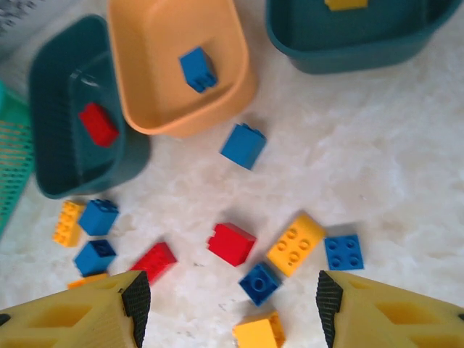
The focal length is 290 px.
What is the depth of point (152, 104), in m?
0.386
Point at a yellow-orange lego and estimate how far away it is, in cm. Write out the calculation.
Location: (305, 233)
Edge pixels: (276, 266), (314, 221)
Apparent span = sqrt((314 - 276)**2 + (266 - 221)**2) = 59 px
Physical span ~ 6.0 cm
Distance from the camera = focal length * physical span / apparent span = 290 * 6.0 / 59 = 29.5 cm
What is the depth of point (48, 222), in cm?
46.1
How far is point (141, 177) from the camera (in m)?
0.398
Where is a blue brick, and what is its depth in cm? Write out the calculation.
Location: (262, 282)
Edge pixels: (249, 294), (272, 271)
Apparent span = sqrt((272 - 249)**2 + (294 - 271)**2) = 33 px
Physical span ~ 3.4 cm
Distance from the camera = focal length * physical span / apparent span = 290 * 3.4 / 33 = 29.9 cm
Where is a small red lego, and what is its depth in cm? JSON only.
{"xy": [104, 133], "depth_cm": 40.8}
